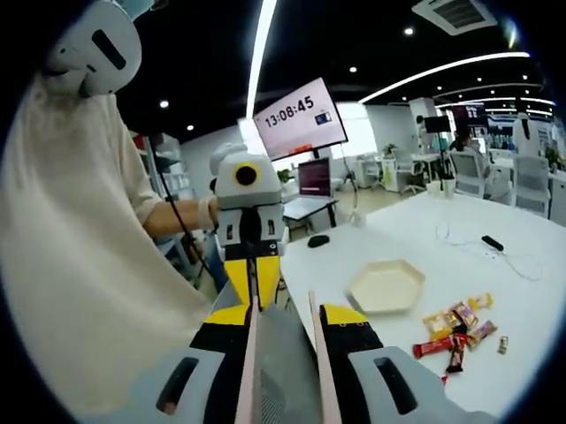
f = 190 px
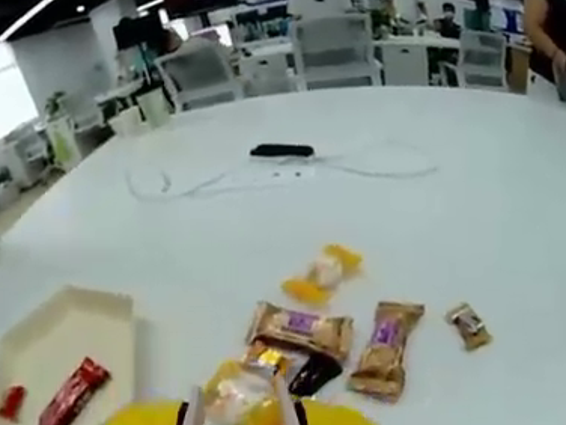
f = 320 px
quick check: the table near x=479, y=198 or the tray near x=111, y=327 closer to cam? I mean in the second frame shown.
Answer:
the tray
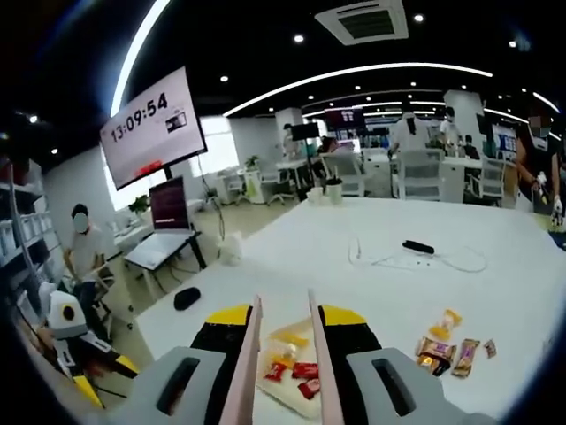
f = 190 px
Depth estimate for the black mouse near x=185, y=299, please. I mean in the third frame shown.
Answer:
roughly 46.5 cm
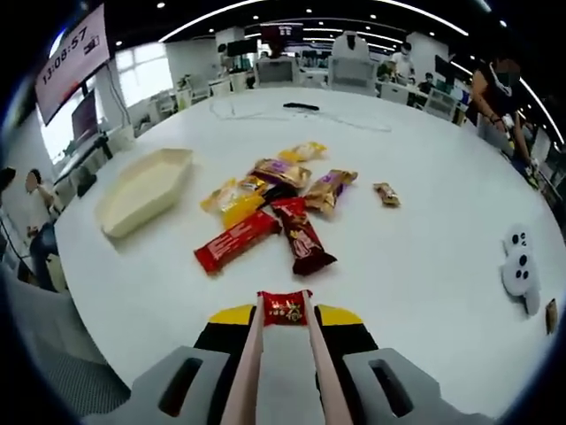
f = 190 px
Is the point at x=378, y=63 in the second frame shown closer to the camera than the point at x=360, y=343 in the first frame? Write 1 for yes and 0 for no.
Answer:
0
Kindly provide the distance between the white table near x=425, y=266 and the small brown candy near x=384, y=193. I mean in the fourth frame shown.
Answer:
roughly 10.5 cm
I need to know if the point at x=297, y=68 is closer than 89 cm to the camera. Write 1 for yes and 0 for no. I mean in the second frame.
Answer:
0
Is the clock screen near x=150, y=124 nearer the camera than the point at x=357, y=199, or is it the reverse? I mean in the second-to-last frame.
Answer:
the clock screen near x=150, y=124
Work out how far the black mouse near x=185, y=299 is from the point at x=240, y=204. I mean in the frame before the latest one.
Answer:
roughly 414.9 cm
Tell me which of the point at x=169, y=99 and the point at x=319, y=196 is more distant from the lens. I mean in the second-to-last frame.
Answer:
the point at x=319, y=196
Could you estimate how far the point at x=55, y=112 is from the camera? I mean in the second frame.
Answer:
roughly 312.6 cm
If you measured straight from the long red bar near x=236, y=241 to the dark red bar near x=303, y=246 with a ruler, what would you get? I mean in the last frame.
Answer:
roughly 6.2 cm
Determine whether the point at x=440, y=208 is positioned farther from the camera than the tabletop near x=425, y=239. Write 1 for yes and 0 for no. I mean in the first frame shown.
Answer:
1
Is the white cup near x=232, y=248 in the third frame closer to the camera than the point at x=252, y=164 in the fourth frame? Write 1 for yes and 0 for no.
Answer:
0
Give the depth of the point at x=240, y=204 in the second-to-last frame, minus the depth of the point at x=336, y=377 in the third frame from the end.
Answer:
426.9 cm
